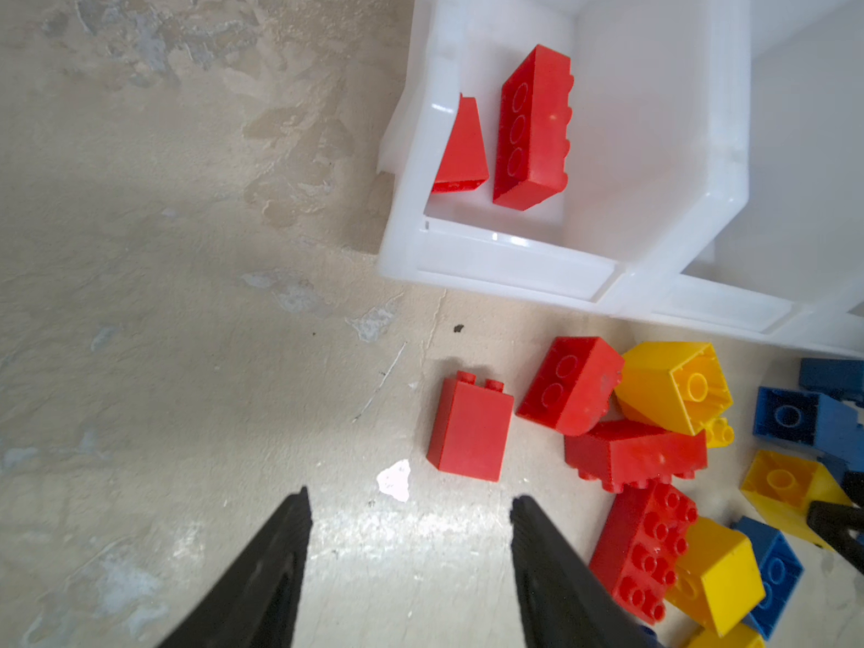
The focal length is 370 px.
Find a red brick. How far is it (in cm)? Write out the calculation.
Position in the image: (467, 435)
Opposite edges: (435, 418), (507, 433)
Apparent size = √((507 - 435)² + (433 - 418)²) = 74 px
Real size ≈ 3.5 cm
Distance from the camera = focal length · real size / apparent size = 370 · 3.5 / 74 = 17.5 cm
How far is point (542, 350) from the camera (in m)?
0.203
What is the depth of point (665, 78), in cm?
15.9
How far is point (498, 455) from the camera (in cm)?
17.3
